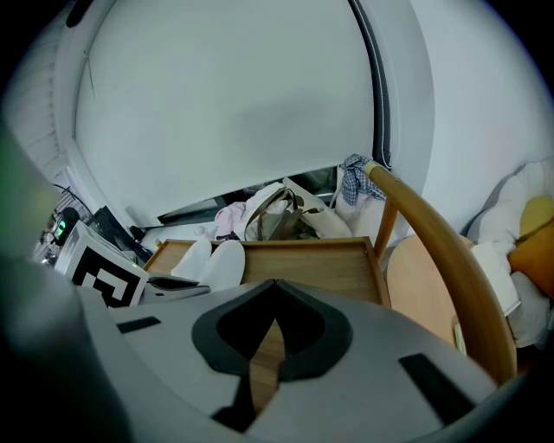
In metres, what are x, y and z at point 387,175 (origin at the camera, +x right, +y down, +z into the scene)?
(0.138, -0.055, 0.133)

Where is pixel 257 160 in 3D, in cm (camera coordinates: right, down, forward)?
(-10.1, -27.3, 58.0)

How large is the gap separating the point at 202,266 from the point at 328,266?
264 mm

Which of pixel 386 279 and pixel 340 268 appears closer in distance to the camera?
pixel 340 268

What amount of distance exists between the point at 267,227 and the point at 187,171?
1.877 feet

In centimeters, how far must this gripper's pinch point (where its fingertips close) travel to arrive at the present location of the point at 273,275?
12.8

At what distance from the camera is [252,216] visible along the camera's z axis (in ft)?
1.845

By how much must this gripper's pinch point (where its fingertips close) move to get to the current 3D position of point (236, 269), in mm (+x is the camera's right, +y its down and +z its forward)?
(-74, 45, 127)

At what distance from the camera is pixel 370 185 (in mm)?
356

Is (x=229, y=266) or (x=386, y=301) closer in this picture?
(x=386, y=301)

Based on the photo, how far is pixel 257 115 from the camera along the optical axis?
0.442m

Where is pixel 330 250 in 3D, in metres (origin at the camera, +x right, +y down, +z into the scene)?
(0.095, 0.060, 0.228)

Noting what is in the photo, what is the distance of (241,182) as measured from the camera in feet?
2.190

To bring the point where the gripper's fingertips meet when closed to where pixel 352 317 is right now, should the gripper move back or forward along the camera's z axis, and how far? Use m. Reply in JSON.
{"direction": "back", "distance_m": 0.055}

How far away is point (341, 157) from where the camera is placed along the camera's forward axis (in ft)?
1.758

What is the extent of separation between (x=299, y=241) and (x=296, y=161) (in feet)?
1.462

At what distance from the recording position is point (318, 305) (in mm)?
65

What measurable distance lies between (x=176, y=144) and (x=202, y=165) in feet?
0.633

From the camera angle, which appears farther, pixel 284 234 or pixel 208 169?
pixel 208 169

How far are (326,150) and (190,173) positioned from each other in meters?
0.729

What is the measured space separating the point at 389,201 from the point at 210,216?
110.1 centimetres

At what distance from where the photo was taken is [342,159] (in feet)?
1.776

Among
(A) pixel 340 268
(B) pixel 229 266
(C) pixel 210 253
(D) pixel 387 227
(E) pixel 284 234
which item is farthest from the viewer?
(E) pixel 284 234

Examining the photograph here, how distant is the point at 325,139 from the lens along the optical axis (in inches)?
19.31

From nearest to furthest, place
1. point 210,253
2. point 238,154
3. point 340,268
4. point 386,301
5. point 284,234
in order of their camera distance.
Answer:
point 386,301 < point 340,268 < point 210,253 < point 284,234 < point 238,154

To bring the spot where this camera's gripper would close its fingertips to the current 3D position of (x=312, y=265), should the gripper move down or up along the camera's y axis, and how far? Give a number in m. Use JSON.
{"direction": "down", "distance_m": 0.029}

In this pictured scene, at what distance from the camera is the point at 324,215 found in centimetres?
36.5
